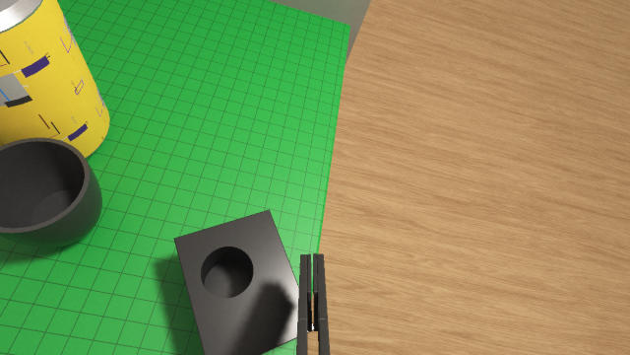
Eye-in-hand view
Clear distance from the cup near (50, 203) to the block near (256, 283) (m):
0.048
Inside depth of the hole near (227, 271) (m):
0.033
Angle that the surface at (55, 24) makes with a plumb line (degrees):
0
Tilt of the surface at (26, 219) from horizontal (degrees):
67
